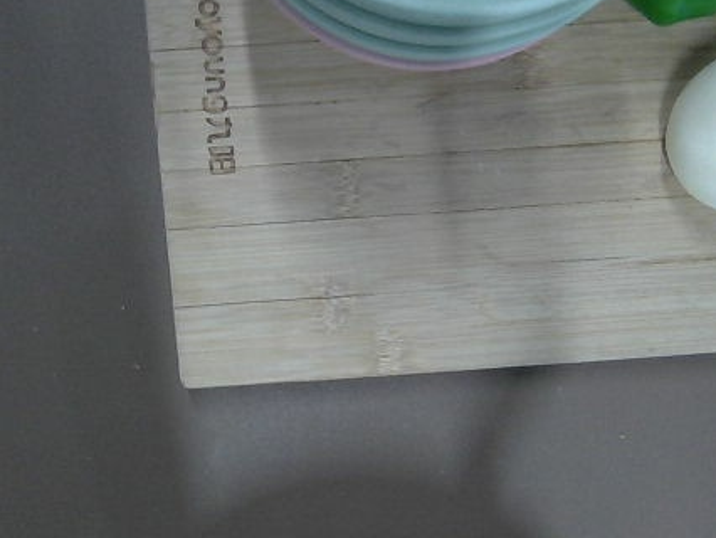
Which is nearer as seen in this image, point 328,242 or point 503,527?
point 328,242

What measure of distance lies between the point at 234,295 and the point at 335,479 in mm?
93

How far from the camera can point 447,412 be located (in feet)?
1.083

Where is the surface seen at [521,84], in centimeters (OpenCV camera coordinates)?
(6.2, -7.0, 30.1)

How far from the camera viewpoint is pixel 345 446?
1.080ft

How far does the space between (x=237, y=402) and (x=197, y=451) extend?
0.028 m

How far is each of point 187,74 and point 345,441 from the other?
0.162m

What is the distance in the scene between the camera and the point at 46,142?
1.005ft

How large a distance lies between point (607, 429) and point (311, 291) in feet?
0.462

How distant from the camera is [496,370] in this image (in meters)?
0.329

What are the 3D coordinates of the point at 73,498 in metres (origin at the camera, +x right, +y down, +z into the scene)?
(-0.122, 0.099, 0.324)

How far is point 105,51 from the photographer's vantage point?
0.304 meters

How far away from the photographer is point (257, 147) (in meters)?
0.297

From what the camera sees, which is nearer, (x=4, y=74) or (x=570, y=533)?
(x=4, y=74)

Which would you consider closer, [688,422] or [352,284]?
[352,284]

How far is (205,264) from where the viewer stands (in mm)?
301

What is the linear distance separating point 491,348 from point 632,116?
0.104 meters

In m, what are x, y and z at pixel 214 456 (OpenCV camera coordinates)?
(-0.061, 0.080, 0.326)

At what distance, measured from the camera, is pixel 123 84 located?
1.002 ft

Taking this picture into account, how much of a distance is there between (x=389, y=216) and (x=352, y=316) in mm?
42

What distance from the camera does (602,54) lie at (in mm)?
302
